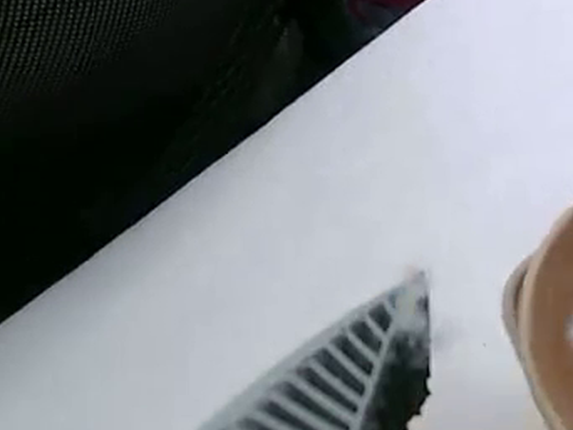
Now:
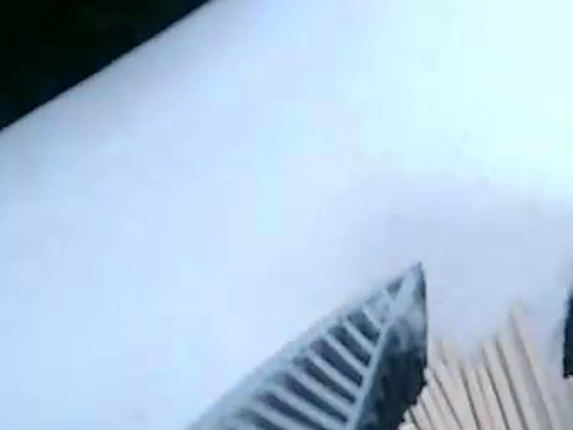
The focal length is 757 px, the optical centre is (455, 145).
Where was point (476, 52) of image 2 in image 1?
[445, 195]
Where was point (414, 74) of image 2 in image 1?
[388, 223]
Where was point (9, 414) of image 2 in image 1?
out of view
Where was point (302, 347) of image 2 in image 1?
on the gripper
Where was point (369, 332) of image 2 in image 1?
on the gripper
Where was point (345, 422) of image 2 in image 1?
on the gripper
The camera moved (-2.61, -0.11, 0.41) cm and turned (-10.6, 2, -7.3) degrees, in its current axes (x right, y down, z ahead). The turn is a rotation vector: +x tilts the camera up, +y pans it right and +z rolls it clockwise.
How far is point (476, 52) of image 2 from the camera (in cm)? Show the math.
In image 1: (445, 195)
Lens distortion: small
Corrected for the turn = (445, 195) rotated by (10.6, -2, 7.3) degrees = (421, 51)
Shift in x = 421 - 476 = -55 px
Pixels from centre = 421 - 455 = -34 px
Depth = (focal length × move right - pixels from centre × move ahead) / shift = (757 × (-2.61) - (-34) × 0.41) / (-55) = (-1975.77 - (-13.94)) / (-55) = -1961.83 / (-55) = 35.7 cm
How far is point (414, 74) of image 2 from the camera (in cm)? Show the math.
In image 1: (388, 223)
Lens distortion: small
Corrected for the turn = (388, 223) rotated by (10.6, -2, 7.3) degrees = (361, 72)
Shift in x = 361 - 414 = -53 px
Pixels from centre = 361 - 455 = -94 px
Depth = (focal length × move right - pixels from centre × move ahead) / shift = (757 × (-2.61) - (-94) × 0.41) / (-53) = (-1975.77 - (-38.54)) / (-53) = -1937.23 / (-53) = 36.6 cm
